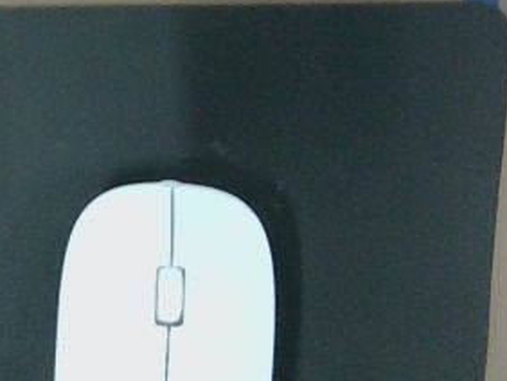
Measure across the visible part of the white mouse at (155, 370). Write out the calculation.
True size ≈ 5.7 cm
Endpoints: (57, 365), (270, 377)
Apparent size = √((270 - 57)² + (377 - 365)²) = 213 px
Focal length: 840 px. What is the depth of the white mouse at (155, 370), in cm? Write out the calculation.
Distance = focal length × true size / apparent size = 840 × 5.7 / 213 = 22.5 cm
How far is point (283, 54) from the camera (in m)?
0.223
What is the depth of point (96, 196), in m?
0.230
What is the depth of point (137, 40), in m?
0.220
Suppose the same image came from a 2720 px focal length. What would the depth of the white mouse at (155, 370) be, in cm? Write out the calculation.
Distance = focal length × true size / apparent size = 2720 × 5.7 / 213 = 72.8 cm
